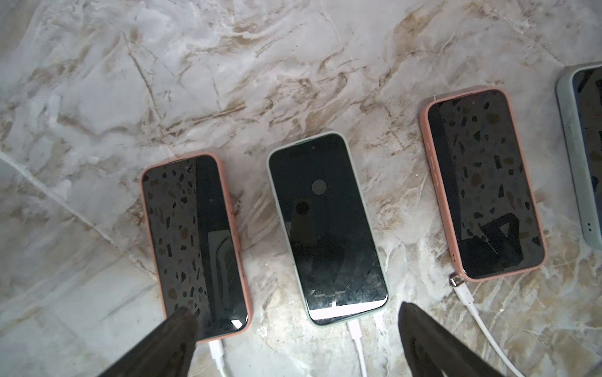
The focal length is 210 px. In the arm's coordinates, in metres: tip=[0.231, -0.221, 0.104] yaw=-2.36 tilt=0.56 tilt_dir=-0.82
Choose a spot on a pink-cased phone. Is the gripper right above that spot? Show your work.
Pink-cased phone: at (425, 127)
Where the gripper would land: (296, 269)
Offset right in the image ≈ 0.114 m
Offset up in the image ≈ 0.114 m
Image right, in the arm's axes = (cos(yaw), sin(yaw)) = (cos(-2.36), sin(-2.36)) = (-0.710, -0.704)
Image up, in the arm's axes = (-sin(yaw), cos(yaw)) = (0.704, -0.710)
Move = offset right · image right + offset up · image up = 0.114 · (-0.710, -0.704) + 0.114 · (0.704, -0.710) = (-0.001, -0.161) m
New position = tip + move = (0.231, -0.221) + (-0.001, -0.161) = (0.230, -0.382) m
Length of the move = √((-0.001)² + (-0.161)²) = 0.161 m
Lined up (within 0.02 m)? 0.161 ≥ 0.02, so no
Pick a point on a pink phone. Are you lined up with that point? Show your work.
Pink phone: at (193, 234)
Where the gripper would land: (296, 269)
Offset right in the image ≈ -0.088 m
Offset up in the image ≈ 0.027 m
Image right, in the arm's axes = (cos(yaw), sin(yaw)) = (cos(-2.36), sin(-2.36)) = (-0.710, -0.704)
Image up, in the arm's axes = (-sin(yaw), cos(yaw)) = (0.704, -0.710)
Move = offset right · image right + offset up · image up = -0.088 · (-0.710, -0.704) + 0.027 · (0.704, -0.710) = (0.081, 0.043) m
New position = tip + move = (0.231, -0.221) + (0.081, 0.043) = (0.312, -0.178) m
Length of the move = √(0.081² + 0.043²) = 0.092 m
Lined up (within 0.02 m)? 0.092 ≥ 0.02, so no
